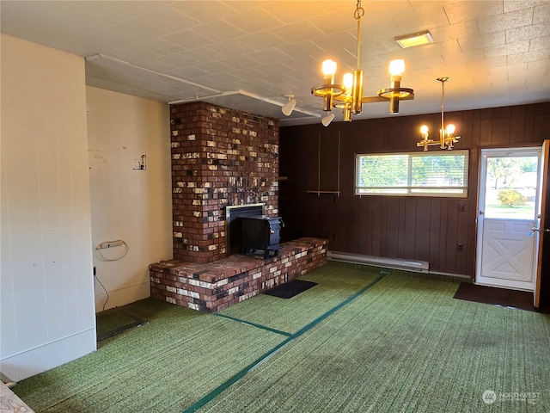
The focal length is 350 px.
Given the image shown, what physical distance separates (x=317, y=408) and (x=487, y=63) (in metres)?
3.16

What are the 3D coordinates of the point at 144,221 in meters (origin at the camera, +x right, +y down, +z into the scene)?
(-1.71, 0.20, 4.61)

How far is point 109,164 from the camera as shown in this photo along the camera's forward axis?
4.19 meters

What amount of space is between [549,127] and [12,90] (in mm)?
6003

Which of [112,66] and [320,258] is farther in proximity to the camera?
[320,258]

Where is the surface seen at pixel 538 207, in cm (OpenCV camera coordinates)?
(357, 2, 477)

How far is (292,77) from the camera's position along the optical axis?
360 cm

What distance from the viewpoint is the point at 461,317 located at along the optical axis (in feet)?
13.0

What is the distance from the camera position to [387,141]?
5.94 metres

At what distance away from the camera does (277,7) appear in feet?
6.95

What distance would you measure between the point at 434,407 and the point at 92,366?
264 centimetres

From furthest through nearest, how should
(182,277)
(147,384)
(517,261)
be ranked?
1. (517,261)
2. (182,277)
3. (147,384)

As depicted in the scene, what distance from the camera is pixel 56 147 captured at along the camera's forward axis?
9.37ft

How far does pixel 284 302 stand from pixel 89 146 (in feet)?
9.66

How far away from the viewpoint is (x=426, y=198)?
223 inches

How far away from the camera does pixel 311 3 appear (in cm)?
207

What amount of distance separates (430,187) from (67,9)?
17.1 ft

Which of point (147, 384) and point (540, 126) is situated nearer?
point (147, 384)

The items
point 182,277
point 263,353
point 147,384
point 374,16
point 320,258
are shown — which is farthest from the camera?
point 320,258

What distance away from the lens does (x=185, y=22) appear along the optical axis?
7.71 ft

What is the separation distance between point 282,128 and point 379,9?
5.15 m

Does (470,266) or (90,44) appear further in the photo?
(470,266)

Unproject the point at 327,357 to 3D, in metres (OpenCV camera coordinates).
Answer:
(0.46, 1.30, 3.03)
